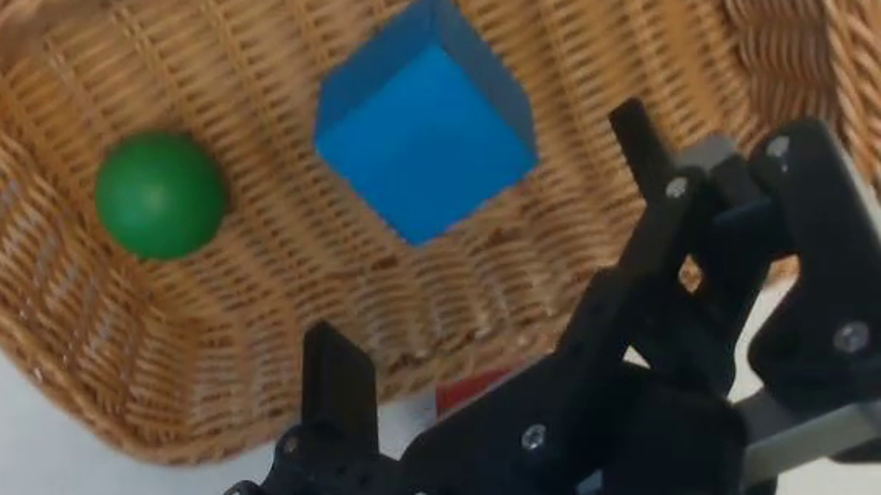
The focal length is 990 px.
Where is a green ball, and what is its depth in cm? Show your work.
Location: (162, 199)
Endpoints: (95, 195), (226, 195)
Size in the image = 226 - 95 = 131 px
True size ≈ 4.3 cm
Depth = focal length · true size / size in the image = 990 · 4.3 / 131 = 32.5 cm
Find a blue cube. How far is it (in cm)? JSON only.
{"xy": [424, 117], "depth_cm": 28.7}
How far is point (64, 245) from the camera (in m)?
0.371
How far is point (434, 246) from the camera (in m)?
0.377
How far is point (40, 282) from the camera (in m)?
0.361
